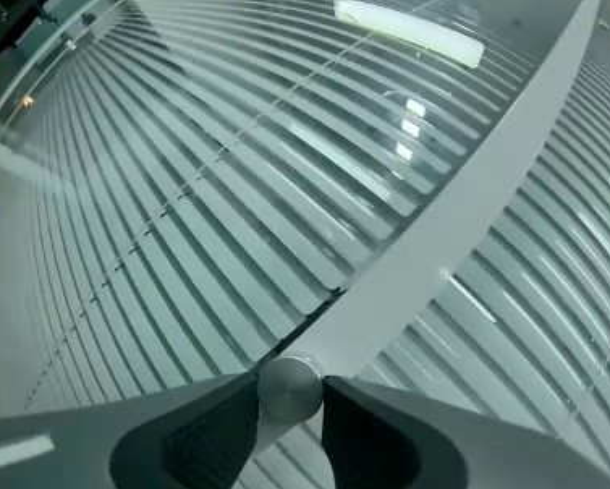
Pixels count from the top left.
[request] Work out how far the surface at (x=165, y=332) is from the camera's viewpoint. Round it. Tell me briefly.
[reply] Looks like 6 inches.
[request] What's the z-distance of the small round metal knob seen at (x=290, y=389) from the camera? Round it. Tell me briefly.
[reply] Looks like 4 inches.
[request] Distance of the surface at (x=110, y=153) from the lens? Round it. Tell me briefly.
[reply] I'd say 10 inches.
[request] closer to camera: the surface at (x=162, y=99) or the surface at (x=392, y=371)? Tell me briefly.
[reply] The closer one is the surface at (x=392, y=371).
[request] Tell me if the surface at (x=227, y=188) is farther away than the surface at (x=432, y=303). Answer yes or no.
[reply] Yes.
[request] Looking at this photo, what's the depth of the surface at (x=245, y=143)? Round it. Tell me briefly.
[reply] It's about 8 inches away.
